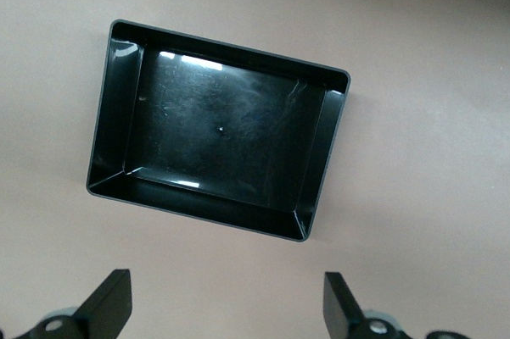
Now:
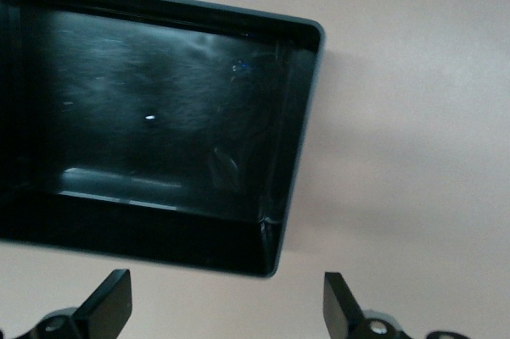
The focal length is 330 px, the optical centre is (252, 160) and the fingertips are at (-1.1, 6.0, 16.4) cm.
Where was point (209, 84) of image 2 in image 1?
[265, 109]
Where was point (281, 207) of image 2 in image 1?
[312, 201]
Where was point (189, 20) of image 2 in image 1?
[257, 65]
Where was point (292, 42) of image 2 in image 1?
[324, 84]
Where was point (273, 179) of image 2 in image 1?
[306, 179]
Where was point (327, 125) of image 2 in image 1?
[345, 145]
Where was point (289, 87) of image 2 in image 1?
[321, 116]
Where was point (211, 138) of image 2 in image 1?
[263, 146]
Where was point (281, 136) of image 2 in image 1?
[312, 150]
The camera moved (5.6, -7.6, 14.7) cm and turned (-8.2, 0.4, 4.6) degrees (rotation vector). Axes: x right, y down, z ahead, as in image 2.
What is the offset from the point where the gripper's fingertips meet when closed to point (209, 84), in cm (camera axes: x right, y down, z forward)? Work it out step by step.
Same point in image 1: (265, 109)
Lens distortion: small
With the camera's turn undone = (265, 109) rotated by (8.2, -0.4, -4.6) degrees = (257, 58)
Shift in x = 257 - 209 = 48 px
Pixels from centre = 257 - 252 = 5 px
Depth = (focal length · move right - pixels from centre · move ahead) / shift = (330 · 5.6 - 5 · 14.7) / 48 = (1848 - 73.5) / 48 = 1774.5 / 48 = 37.0 cm
Right of the camera = (x - centre x) · depth / focal length = (209 - 252) · 37.0 / 330 = -4.8 cm
Down from the camera = (y - centre y) · depth / focal length = (84 - 160) · 37.0 / 330 = -8.5 cm
From the fingertips = (right, down, depth) - fingertips = (-4.8, -8.5, 37.0) - (-1.1, 6.0, 16.4) = (-3.7, -14.5, 20.6) cm
Between the fingers? no
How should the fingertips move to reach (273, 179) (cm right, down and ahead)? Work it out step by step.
Same point in image 1: (306, 179)
Lens distortion: small
With the camera's turn undone = (306, 179) rotated by (8.2, -0.4, -4.6) degrees = (303, 127)
Shift in y = 127 - 179 = -52 px
Pixels from centre = 127 - 160 = -33 px
Depth = (focal length · move down - pixels from centre · move ahead) / shift = (330 · (-7.6) - (-33) · 14.7) / (-52) = (-2508 - (-485.1)) / (-52) = -2022.9 / (-52) = 38.9 cm
Right of the camera = (x - centre x) · depth / focal length = (273 - 252) · 38.9 / 330 = 2.5 cm
Down from the camera = (y - centre y) · depth / focal length = (179 - 160) · 38.9 / 330 = 2.2 cm
From the fingertips = (right, down, depth) - fingertips = (2.5, 2.2, 38.9) - (-1.1, 6.0, 16.4) = (3.6, -3.8, 22.5) cm
Between the fingers? no
